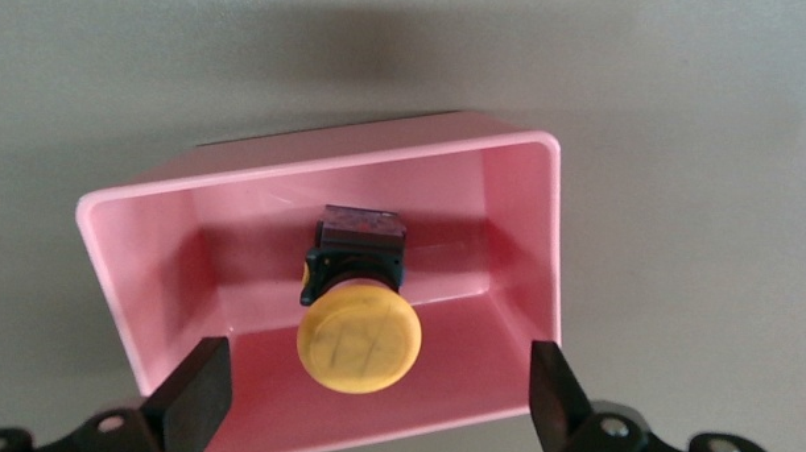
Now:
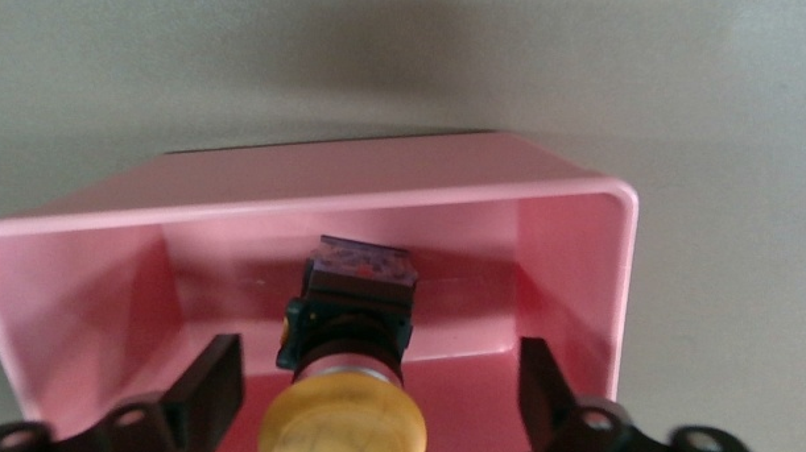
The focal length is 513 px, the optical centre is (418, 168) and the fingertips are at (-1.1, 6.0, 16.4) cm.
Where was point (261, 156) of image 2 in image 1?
[274, 140]
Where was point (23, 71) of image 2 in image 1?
[77, 87]
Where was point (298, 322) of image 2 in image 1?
[316, 266]
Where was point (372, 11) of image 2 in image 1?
[356, 21]
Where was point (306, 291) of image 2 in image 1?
[320, 243]
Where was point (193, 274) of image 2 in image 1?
[223, 244]
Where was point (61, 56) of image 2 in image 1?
[108, 72]
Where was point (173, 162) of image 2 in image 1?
[202, 150]
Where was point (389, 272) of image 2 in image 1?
[383, 227]
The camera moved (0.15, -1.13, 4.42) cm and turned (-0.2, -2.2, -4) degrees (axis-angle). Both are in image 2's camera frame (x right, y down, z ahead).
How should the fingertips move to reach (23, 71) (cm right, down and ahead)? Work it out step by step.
In image 1: (77, 87)
Lens distortion: small
Without the rotation = (77, 87) rotated by (0.2, 2.2, 4) degrees = (111, 65)
Disparity in x = 111 - 23 = 88 px
Pixels from centre = 111 - 418 = -307 px
Depth = (focal length × move right - pixels from centre × move ahead) / disparity = (513 × 0.15 - (-307) × 4.42) / 88 = (76.95 - (-1356.94)) / 88 = 1433.89 / 88 = 16.3 cm
Right of the camera ≈ -12.7 cm
Down from the camera ≈ -3.1 cm
From the fingertips = (right, down, depth) - fingertips = (-12.7, -3.1, 16.3) - (-1.1, 6.0, 16.4) = (-11.6, -9.1, -0.1) cm
Between the fingers? no
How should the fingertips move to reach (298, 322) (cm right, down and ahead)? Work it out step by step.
In image 1: (316, 266)
Lens distortion: small
Without the rotation = (316, 266) rotated by (0.2, 2.2, 4) degrees = (330, 257)
Disparity in y = 257 - 322 = -65 px
Pixels from centre = 257 - 168 = 89 px
Depth = (focal length × move down - pixels from centre × move ahead) / disparity = (513 × (-1.13) - 89 × 4.42) / (-65) = (-579.69 - 393.38) / (-65) = -973.07 / (-65) = 15.0 cm
Right of the camera = (x - centre x) × depth / focal length = (298 - 418) × 15.0 / 513 = -3.5 cm
Down from the camera = (y - centre y) × depth / focal length = (322 - 168) × 15.0 / 513 = 4.5 cm
From the fingertips = (right, down, depth) - fingertips = (-3.5, 4.5, 15.0) - (-1.1, 6.0, 16.4) = (-2.4, -1.5, -1.4) cm
Between the fingers? maybe
